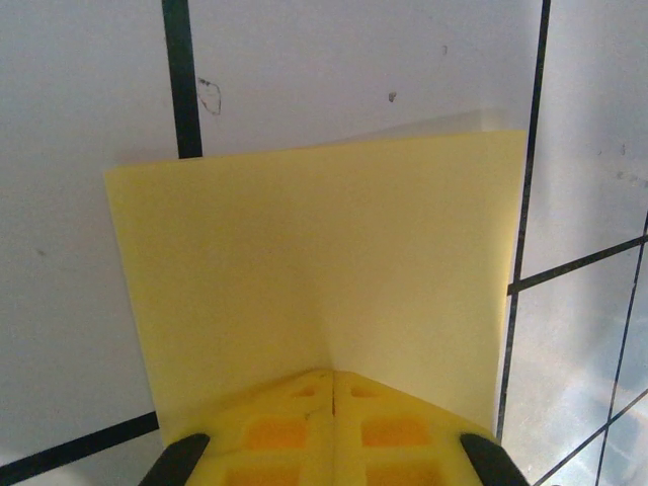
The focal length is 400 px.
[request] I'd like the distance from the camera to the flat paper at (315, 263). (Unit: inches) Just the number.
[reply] 3.3
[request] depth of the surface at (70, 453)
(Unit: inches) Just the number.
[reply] 2.6
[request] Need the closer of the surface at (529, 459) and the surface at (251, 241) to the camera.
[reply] surface at (251, 241)
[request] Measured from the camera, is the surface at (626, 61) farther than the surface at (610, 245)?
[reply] No
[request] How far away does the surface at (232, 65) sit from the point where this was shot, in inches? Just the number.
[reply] 2.6
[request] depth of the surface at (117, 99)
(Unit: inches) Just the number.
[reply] 2.3
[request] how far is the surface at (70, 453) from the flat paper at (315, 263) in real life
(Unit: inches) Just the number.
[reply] 2.1
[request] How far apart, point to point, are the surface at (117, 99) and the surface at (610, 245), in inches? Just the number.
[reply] 7.2
